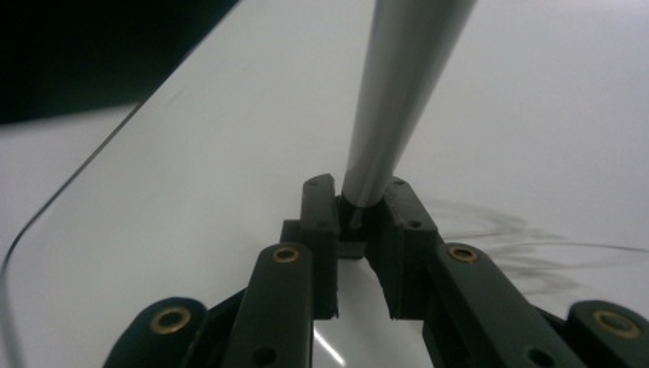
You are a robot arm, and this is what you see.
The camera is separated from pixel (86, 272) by 15.8 cm.
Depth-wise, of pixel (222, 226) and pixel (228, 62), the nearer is pixel (222, 226).
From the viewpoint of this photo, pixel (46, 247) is 17.4 cm away.
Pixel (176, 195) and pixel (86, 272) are 5.7 cm apart.
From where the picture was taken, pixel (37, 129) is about 30.9 cm away.
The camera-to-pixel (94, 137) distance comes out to 31.7 cm.
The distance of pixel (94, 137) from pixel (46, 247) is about 17.9 cm.
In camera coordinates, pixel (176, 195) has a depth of 15.7 cm.
